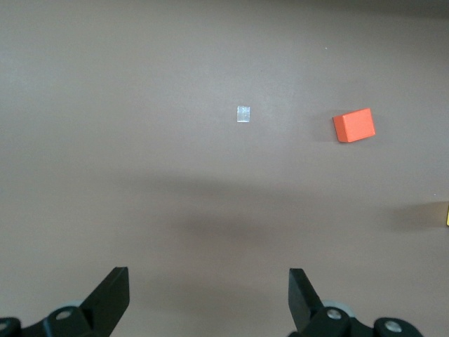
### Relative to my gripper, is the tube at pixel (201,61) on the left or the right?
I can't tell, because I don't see any tube.

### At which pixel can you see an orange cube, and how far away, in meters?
(354,126), 0.476 meters

